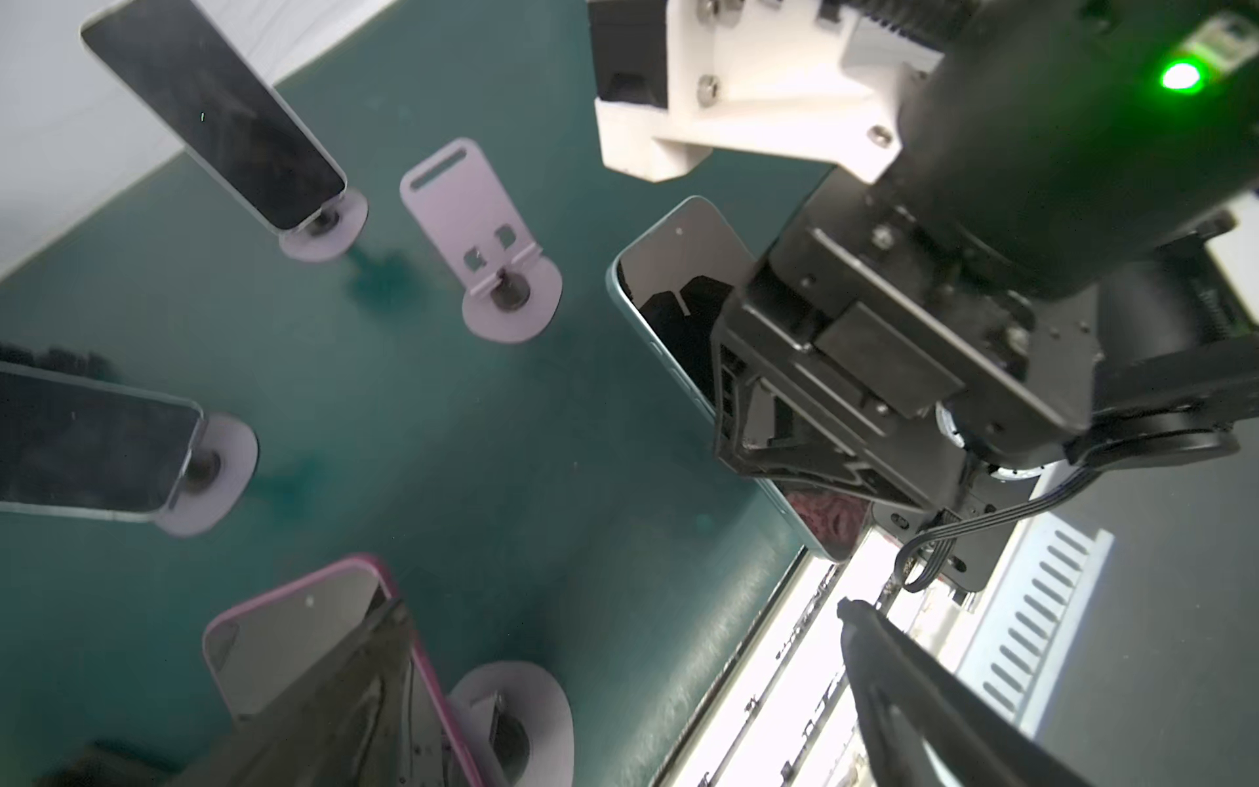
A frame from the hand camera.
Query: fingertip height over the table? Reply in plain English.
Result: The tool tip's height over the table is 199 mm.
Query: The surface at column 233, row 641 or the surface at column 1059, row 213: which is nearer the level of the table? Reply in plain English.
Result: The one that's lower is the surface at column 233, row 641.
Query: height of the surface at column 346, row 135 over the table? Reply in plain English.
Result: Relative to the table, the height of the surface at column 346, row 135 is 0 mm.
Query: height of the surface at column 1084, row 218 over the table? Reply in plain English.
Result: The surface at column 1084, row 218 is 237 mm above the table.
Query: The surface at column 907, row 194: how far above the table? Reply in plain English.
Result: The surface at column 907, row 194 is 227 mm above the table.
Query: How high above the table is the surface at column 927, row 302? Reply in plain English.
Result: The surface at column 927, row 302 is 226 mm above the table.
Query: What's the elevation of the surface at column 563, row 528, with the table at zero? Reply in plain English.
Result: Measured up from the table, the surface at column 563, row 528 is at 0 mm.
